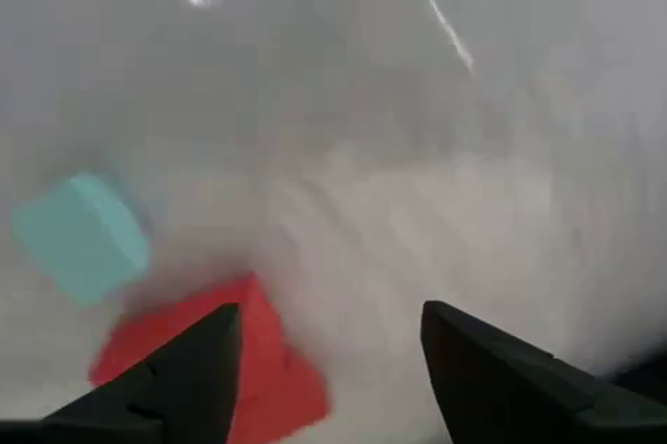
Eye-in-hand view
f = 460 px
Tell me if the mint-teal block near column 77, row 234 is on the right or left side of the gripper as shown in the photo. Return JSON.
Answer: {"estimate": "left"}
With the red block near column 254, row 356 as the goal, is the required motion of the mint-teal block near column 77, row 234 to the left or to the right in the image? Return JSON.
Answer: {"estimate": "right"}
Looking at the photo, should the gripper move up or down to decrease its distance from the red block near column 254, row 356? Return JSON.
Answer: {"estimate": "down"}
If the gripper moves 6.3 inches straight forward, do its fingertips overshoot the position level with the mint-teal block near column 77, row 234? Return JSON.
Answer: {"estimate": true}
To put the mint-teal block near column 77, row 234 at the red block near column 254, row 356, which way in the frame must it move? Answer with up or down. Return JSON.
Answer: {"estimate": "down"}
